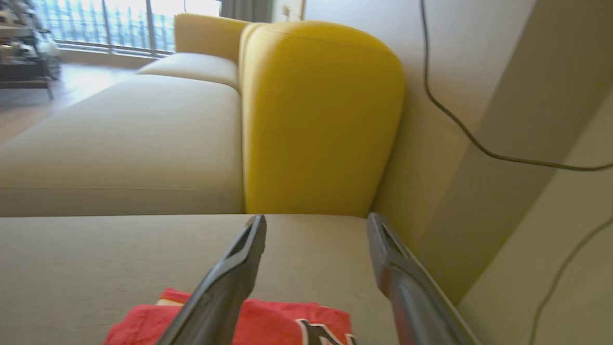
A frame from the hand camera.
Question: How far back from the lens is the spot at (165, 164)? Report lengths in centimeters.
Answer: Around 57.6 cm.

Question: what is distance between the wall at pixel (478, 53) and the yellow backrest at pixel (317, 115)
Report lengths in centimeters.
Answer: Around 26.3 cm.

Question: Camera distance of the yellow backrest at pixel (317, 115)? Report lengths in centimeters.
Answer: Around 48.9 cm.

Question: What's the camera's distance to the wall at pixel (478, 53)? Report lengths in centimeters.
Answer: Around 38.0 cm.

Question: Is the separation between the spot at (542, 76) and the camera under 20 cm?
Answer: Nope.

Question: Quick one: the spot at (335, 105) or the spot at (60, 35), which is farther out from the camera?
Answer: The spot at (60, 35).

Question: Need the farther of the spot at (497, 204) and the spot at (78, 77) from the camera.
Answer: The spot at (78, 77).

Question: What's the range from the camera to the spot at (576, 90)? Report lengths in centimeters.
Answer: Around 37.0 cm.

